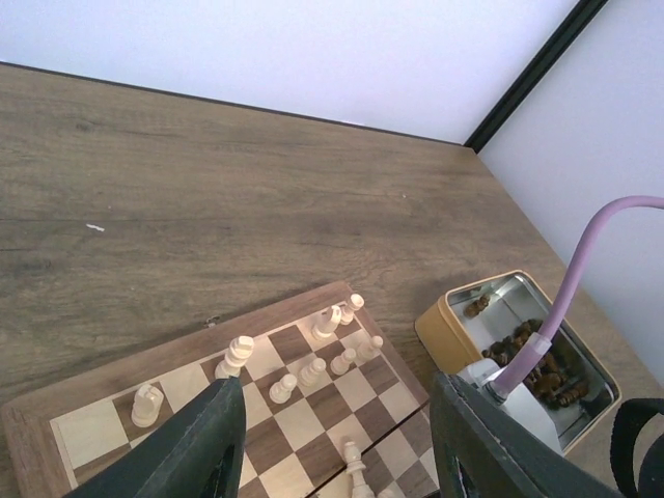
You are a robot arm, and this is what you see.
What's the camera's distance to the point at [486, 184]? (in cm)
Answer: 80.3 cm
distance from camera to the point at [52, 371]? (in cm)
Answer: 27.9 cm
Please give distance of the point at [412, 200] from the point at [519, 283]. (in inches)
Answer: 7.9 in
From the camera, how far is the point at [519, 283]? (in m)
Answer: 0.540 m
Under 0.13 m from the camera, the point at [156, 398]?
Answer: no
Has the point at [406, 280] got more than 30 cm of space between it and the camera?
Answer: yes
